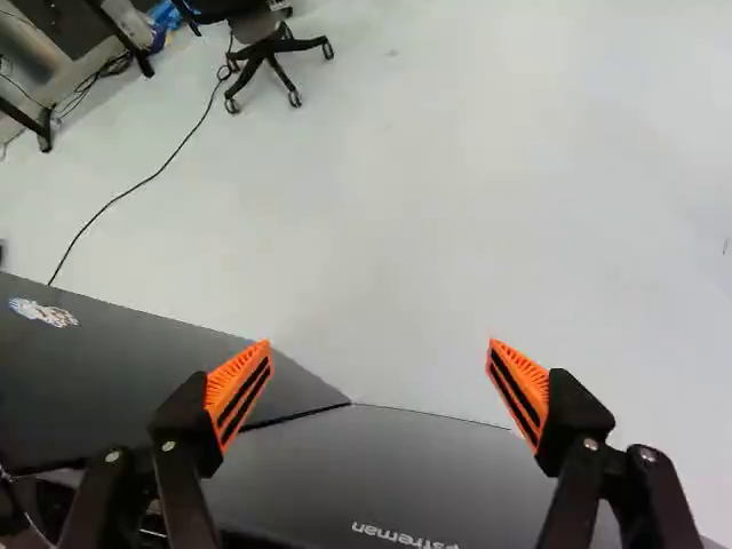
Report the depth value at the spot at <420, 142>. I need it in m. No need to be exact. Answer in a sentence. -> The spot at <420, 142> appears at a camera distance of 1.20 m.
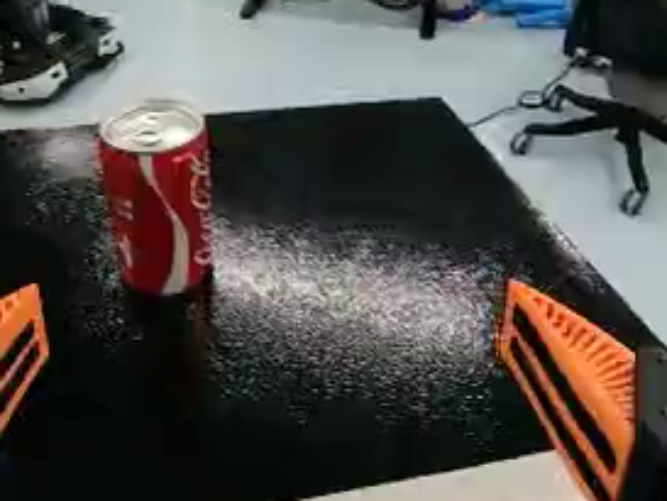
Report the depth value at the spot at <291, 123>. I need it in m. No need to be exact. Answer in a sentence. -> The spot at <291, 123> appears at a camera distance of 0.50 m.
